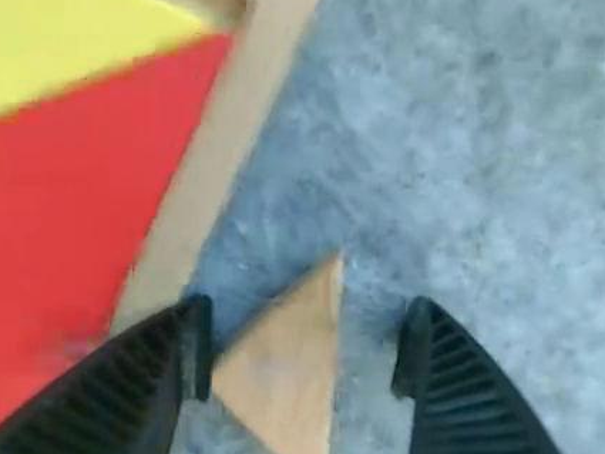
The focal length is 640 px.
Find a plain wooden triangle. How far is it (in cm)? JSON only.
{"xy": [282, 394], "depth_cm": 11.6}
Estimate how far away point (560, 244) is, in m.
0.120
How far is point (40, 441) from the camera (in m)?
0.086
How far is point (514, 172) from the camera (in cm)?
11.8
